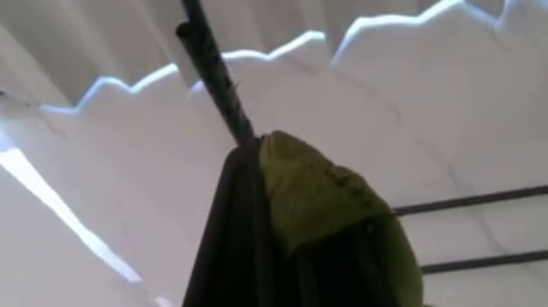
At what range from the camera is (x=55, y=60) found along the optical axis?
1545 mm

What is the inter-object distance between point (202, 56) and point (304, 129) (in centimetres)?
77.2

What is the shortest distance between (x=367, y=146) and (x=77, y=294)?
820mm

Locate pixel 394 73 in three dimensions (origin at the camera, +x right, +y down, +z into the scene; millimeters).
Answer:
(314, -208, 1491)

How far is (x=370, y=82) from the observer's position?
1491 mm

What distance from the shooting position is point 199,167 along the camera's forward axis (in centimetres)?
147.2

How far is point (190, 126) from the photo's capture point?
155.1 cm

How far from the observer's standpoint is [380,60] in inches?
59.96

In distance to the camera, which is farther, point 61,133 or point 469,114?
point 61,133

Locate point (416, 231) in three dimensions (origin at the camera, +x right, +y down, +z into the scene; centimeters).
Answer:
(31.4, 17.5, 124.9)

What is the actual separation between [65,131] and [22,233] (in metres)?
0.340

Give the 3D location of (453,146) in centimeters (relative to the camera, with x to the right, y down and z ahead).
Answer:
(42.1, -1.4, 134.3)

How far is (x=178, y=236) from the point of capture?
137.2 centimetres

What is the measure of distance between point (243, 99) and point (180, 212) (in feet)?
1.205

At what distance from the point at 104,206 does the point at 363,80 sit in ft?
2.555

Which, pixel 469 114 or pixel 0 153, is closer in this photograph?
pixel 469 114

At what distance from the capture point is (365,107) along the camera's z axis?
1455mm

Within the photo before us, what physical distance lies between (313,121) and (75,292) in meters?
0.757

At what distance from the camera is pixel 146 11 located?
54.84 inches

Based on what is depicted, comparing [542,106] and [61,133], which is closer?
[542,106]

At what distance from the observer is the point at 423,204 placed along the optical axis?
127.6cm
